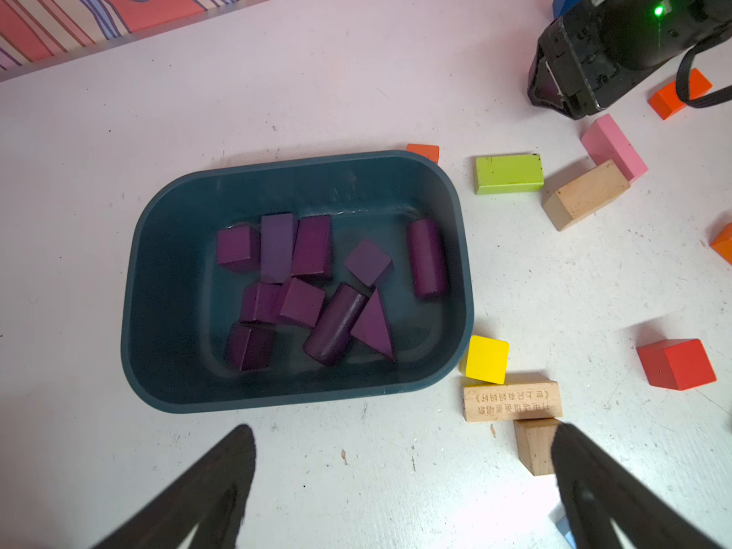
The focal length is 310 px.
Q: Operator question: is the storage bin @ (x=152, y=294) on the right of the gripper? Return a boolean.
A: false
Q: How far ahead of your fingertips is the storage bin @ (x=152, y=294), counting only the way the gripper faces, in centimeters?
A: The axial distance from the jaws to the storage bin @ (x=152, y=294) is 14 centimeters.
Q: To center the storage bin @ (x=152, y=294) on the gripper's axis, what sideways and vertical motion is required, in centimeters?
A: In the gripper frame, pointing the fingers straight at the storage bin @ (x=152, y=294) calls for a shift of 19 centimeters left and 3 centimeters down.
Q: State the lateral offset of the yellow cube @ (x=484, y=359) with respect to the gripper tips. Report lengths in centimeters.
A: To line the gripper up with the yellow cube @ (x=484, y=359), it needs to move 6 centimeters right.
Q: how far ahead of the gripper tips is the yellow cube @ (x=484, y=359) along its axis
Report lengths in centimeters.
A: The remaining forward travel before the fingers are even with the yellow cube @ (x=484, y=359) is 12 centimeters.
